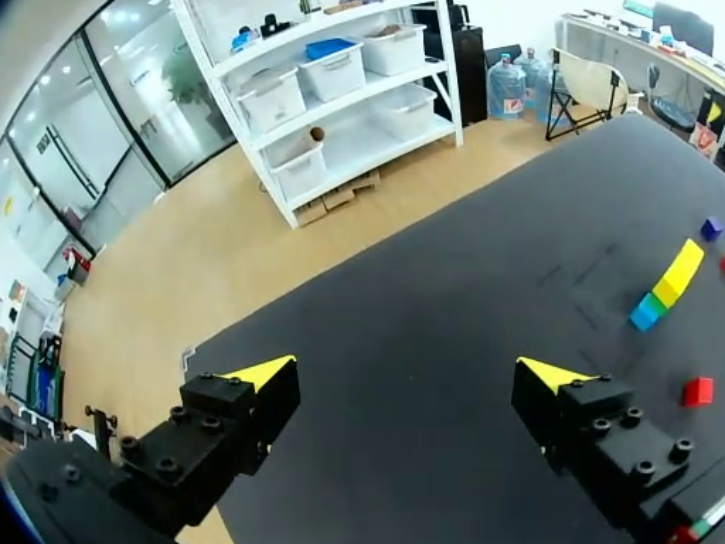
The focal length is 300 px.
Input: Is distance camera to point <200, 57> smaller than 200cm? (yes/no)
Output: Yes
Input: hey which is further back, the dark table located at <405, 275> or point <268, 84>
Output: point <268, 84>
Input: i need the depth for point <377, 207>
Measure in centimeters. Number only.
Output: 155.4
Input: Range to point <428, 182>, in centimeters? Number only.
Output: 155.9
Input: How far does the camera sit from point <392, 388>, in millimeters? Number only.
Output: 314
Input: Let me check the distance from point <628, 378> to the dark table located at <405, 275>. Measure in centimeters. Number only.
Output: 31.6
